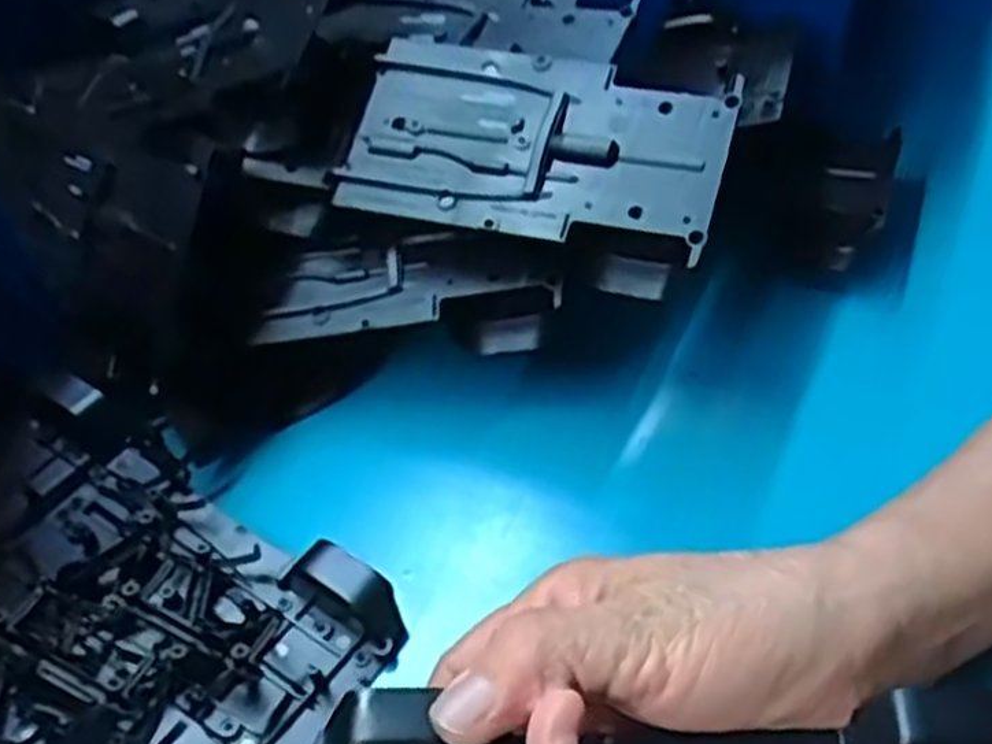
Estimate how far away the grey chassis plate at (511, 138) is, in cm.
34.0
